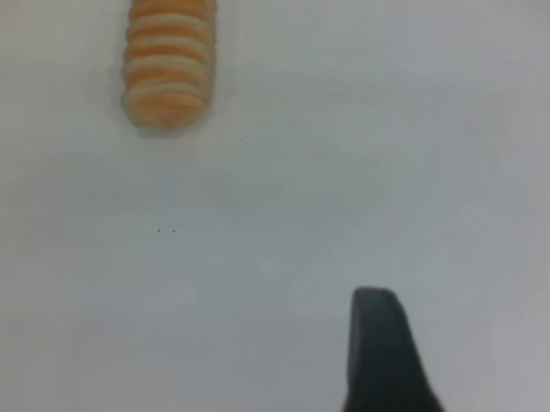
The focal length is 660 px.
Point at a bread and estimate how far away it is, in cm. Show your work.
Location: (169, 40)
Opposite edges: (125, 37), (216, 43)
Size in pixels = √((216 - 125)² + (43 - 37)²) = 91 px
Actual size ≈ 6.5 cm
Depth = focal length · actual size / size in pixels = 660 · 6.5 / 91 = 47.1 cm
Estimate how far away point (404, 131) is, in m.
0.486
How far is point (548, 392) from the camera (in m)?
0.409
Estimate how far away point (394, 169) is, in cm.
47.2
